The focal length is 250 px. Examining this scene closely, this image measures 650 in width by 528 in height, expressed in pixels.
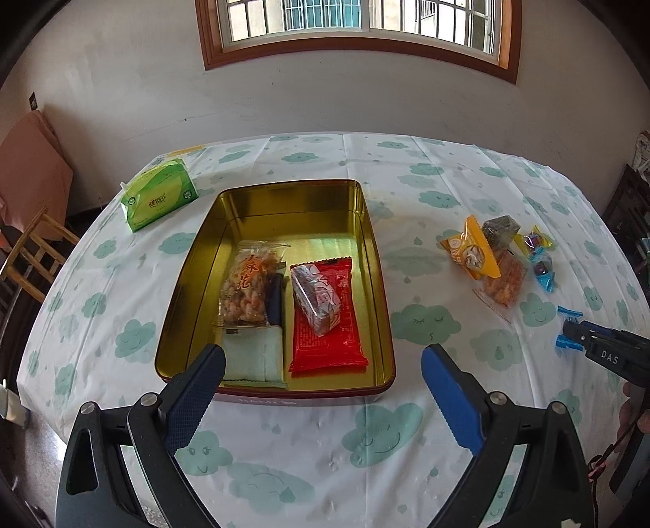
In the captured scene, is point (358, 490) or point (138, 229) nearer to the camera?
point (358, 490)

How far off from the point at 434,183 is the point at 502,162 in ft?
0.976

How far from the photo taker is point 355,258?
0.894 ft

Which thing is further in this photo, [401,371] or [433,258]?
[433,258]

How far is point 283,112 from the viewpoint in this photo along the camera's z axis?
3.334 feet

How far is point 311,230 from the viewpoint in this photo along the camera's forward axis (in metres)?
0.303

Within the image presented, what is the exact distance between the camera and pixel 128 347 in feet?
0.680

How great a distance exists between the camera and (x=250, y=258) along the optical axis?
226 millimetres

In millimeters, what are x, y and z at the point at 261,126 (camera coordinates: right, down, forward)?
(-309, -755, 1072)

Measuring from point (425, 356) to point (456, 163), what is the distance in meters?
0.478

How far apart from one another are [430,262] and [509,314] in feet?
0.362

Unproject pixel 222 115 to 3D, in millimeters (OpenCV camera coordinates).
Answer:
(-516, -826, 1017)

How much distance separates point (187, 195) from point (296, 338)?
0.314 metres

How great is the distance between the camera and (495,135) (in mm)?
955

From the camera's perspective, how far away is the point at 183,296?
0.663ft

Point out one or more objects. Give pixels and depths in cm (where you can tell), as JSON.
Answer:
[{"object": "gold-lined toffee tin", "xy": [377, 284], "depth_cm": 19.9}, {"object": "pale green packet", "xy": [254, 357], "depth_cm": 18.6}, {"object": "clear-wrapped cake", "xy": [318, 300]}, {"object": "green tissue pack", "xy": [160, 194], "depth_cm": 32.5}, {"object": "red packet", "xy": [325, 345], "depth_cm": 19.6}]

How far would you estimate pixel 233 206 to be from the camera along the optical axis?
303 mm

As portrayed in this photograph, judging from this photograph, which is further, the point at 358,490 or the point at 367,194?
the point at 367,194
